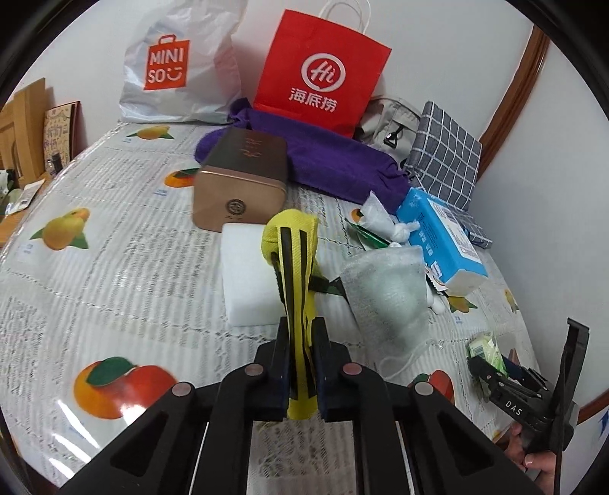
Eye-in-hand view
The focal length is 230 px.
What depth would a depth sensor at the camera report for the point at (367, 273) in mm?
About 176 mm

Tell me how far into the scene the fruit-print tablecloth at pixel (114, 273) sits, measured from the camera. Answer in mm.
About 145 mm

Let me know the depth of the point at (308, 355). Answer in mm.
About 97 mm

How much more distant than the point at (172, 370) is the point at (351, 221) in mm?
About 174 mm

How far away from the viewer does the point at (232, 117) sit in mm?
About 348 mm

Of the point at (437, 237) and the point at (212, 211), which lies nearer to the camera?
The point at (212, 211)

